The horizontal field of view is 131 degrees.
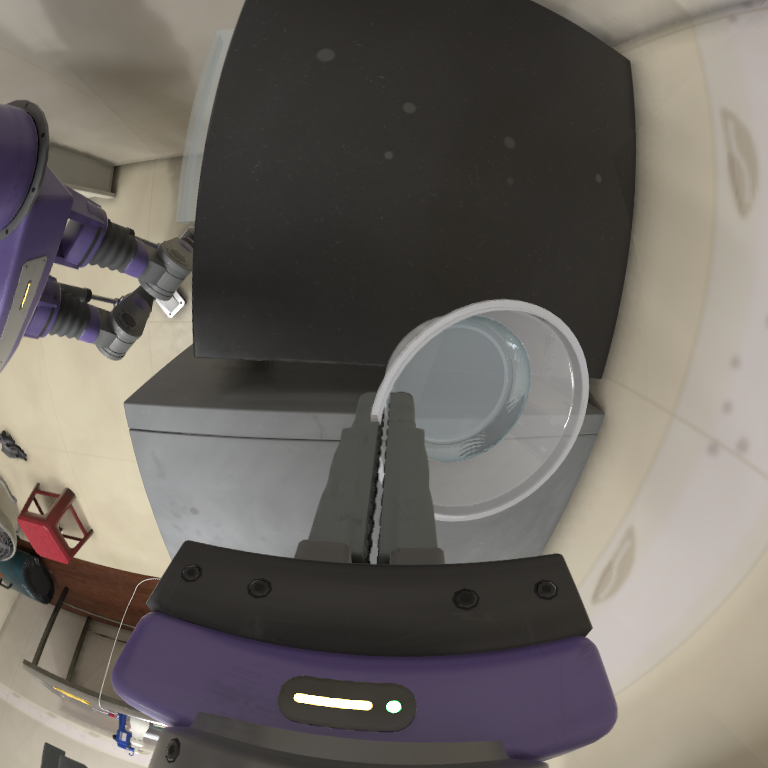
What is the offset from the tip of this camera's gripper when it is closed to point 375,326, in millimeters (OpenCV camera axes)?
(-8, -54, 77)

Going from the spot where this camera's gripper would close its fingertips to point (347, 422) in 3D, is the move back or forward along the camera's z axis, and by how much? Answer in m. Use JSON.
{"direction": "forward", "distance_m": 0.080}

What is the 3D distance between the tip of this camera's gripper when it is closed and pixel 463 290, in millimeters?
130

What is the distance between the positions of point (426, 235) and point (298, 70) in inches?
6.40

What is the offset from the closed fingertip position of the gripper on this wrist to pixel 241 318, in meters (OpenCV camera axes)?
(-0.104, -0.059, 0.056)

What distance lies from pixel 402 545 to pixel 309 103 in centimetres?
26.1

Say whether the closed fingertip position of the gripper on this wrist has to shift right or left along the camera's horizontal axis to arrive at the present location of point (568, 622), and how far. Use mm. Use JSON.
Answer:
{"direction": "right", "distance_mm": 30}

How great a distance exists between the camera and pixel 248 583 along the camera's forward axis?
5.1cm

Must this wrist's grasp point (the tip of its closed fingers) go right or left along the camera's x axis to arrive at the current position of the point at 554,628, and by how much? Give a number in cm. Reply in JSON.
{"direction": "right", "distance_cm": 2.7}

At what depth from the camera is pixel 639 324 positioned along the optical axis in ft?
0.848

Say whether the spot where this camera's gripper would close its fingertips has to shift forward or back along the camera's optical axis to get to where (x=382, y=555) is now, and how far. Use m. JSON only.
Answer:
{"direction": "back", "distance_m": 0.096}

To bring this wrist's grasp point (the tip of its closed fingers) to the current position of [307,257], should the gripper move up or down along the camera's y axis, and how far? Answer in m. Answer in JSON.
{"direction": "up", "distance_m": 0.099}

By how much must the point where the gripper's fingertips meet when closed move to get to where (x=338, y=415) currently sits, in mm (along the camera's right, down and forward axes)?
(-35, 11, 76)

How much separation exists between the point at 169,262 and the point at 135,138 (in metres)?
0.484

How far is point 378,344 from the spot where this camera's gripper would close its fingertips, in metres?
0.093

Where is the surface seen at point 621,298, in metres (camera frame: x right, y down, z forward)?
(0.246, -0.088, 0.280)

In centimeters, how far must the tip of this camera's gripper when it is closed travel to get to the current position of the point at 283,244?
13.6

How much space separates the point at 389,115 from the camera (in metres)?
0.187

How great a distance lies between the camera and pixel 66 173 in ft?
1.665

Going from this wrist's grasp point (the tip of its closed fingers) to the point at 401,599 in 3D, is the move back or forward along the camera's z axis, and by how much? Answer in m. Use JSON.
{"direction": "back", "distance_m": 0.118}
